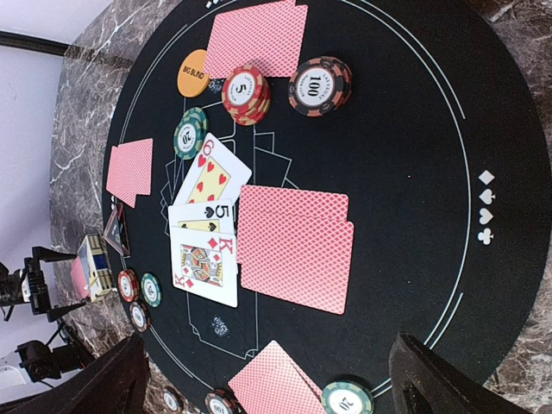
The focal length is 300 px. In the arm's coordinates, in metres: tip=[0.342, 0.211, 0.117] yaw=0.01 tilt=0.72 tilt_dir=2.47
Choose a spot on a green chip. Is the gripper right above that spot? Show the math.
Green chip: at (343, 397)
Spot straight below the gripper: (360, 286)
Offset right in the picture ≈ -0.004 m
Offset up in the picture ≈ -0.086 m
Picture right, in the arm's axes = (cos(yaw), sin(yaw)) = (cos(0.01), sin(0.01)) = (1.000, 0.010)
Picture up, in the arm's axes = (-sin(yaw), cos(yaw)) = (-0.010, 1.000)
Move = offset right × picture right + offset up × picture up = -0.004 × (1.000, 0.010) + (-0.086) × (-0.010, 1.000) = (-0.003, -0.086) m
Goal = tip + move = (0.342, 0.211) + (-0.003, -0.086) = (0.339, 0.125) m
Distance to move = √((-0.003)² + (-0.086)²) = 0.086 m
Lined up (within 0.02 m)? 0.086 ≥ 0.02, so no
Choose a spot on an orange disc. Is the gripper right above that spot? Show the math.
Orange disc: at (192, 81)
Spot straight below the gripper: (360, 286)
Offset right in the picture ≈ -0.153 m
Offset up in the picture ≈ 0.171 m
Picture right, in the arm's axes = (cos(yaw), sin(yaw)) = (cos(0.01), sin(0.01)) = (1.000, 0.010)
Picture up, in the arm's axes = (-sin(yaw), cos(yaw)) = (-0.010, 1.000)
Move = offset right × picture right + offset up × picture up = -0.153 × (1.000, 0.010) + 0.171 × (-0.010, 1.000) = (-0.155, 0.169) m
Goal = tip + move = (0.342, 0.211) + (-0.155, 0.169) = (0.187, 0.380) m
Distance to move = √((-0.155)² + 0.169²) = 0.229 m
Lined up (within 0.02 m)? 0.229 ≥ 0.02, so no
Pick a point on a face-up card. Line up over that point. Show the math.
Face-up card: at (217, 174)
Spot straight below the gripper: (360, 286)
Offset right in the picture ≈ -0.121 m
Offset up in the picture ≈ 0.078 m
Picture right, in the arm's axes = (cos(yaw), sin(yaw)) = (cos(0.01), sin(0.01)) = (1.000, 0.010)
Picture up, in the arm's axes = (-sin(yaw), cos(yaw)) = (-0.010, 1.000)
Move = offset right × picture right + offset up × picture up = -0.121 × (1.000, 0.010) + 0.078 × (-0.010, 1.000) = (-0.122, 0.077) m
Goal = tip + move = (0.342, 0.211) + (-0.122, 0.077) = (0.220, 0.288) m
Distance to move = √((-0.122)² + 0.077²) = 0.144 m
Lined up before moving (within 0.02 m)? 0.144 ≥ 0.02, so no
